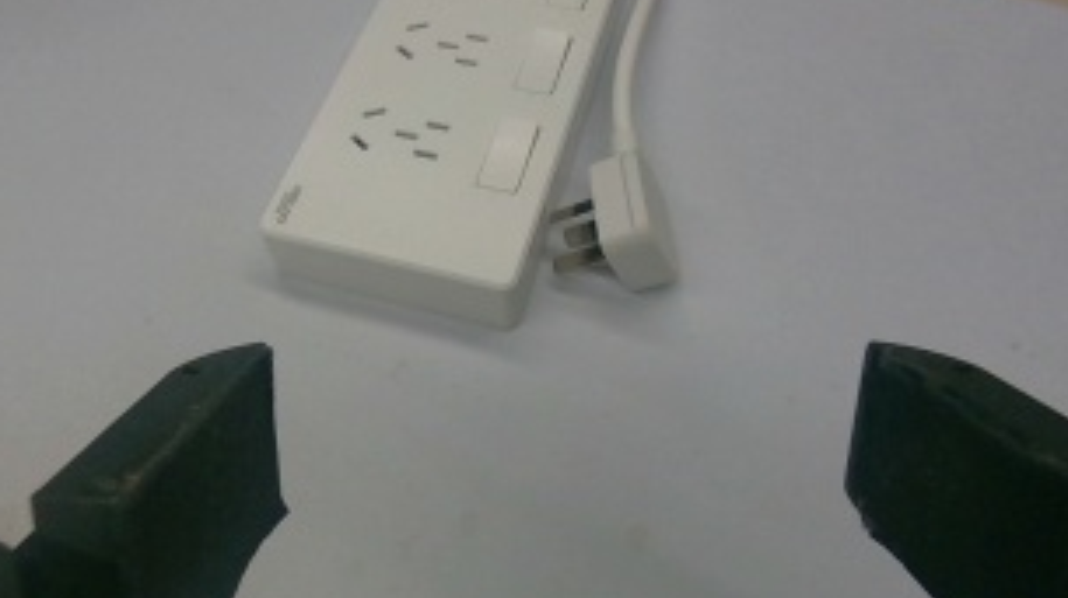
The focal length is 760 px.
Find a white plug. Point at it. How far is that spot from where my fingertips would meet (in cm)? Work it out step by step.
Where the fingertips would meet: at (552, 382), depth ≈ 11.2 cm
White plug: at (621, 239), depth ≈ 22.3 cm
Ahead = object depth − fingertip depth = 22.3 − 11.2 = 11.1 cm
Right of the fingertips ≈ 2.9 cm
Down from the fingertips ≈ -3.5 cm
Distance = √(ahead² + right² + down²) = √(11.1² + 2.9² + (-3.5)²) = 12.0 cm
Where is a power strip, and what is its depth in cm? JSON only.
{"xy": [404, 222], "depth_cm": 23.9}
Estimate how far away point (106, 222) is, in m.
0.28
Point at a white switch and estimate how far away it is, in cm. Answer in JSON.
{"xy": [516, 134], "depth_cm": 25.2}
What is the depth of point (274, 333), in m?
0.25
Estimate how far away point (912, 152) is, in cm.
27.2
